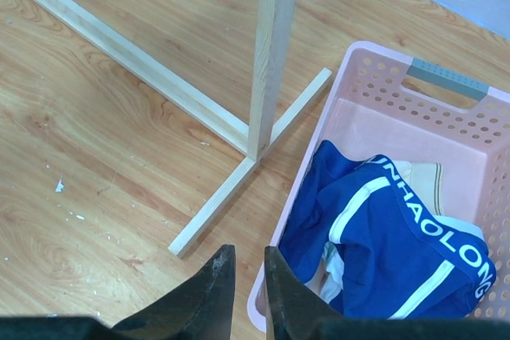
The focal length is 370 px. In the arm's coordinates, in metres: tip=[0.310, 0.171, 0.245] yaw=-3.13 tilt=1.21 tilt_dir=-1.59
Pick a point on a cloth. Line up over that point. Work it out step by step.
Cloth: at (417, 269)
Going straight down, the gripper lands at: (241, 305)
Error right in the picture ≈ 0.145 m
Error up in the picture ≈ 0.023 m
Picture right, in the arm's axes = (cos(yaw), sin(yaw)) = (cos(-3.13), sin(-3.13)) = (-1.000, -0.012)
Picture up, in the arm's axes = (-sin(yaw), cos(yaw)) = (0.012, -1.000)
Move = error right × picture right + error up × picture up = 0.145 × (-1.000, -0.012) + 0.023 × (0.012, -1.000) = (-0.145, -0.025) m
New position = tip + move = (0.310, 0.171) + (-0.145, -0.025) = (0.165, 0.146) m
Length of the move = √((-0.145)² + (-0.025)²) = 0.147 m
Lined up before moving (within 0.02 m)? 0.147 ≥ 0.02, so no
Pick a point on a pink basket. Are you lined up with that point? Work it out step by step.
Pink basket: at (486, 139)
Going straight down, the gripper lands at: (241, 305)
Error right in the picture ≈ 0.268 m
Error up in the picture ≈ 0.178 m
Picture right, in the arm's axes = (cos(yaw), sin(yaw)) = (cos(-3.13), sin(-3.13)) = (-1.000, -0.012)
Picture up, in the arm's axes = (-sin(yaw), cos(yaw)) = (0.012, -1.000)
Move = error right × picture right + error up × picture up = 0.268 × (-1.000, -0.012) + 0.178 × (0.012, -1.000) = (-0.266, -0.181) m
New position = tip + move = (0.310, 0.171) + (-0.266, -0.181) = (0.044, -0.010) m
Length of the move = √((-0.266)² + (-0.181)²) = 0.322 m
Lined up (within 0.02 m)? 0.322 ≥ 0.02, so no
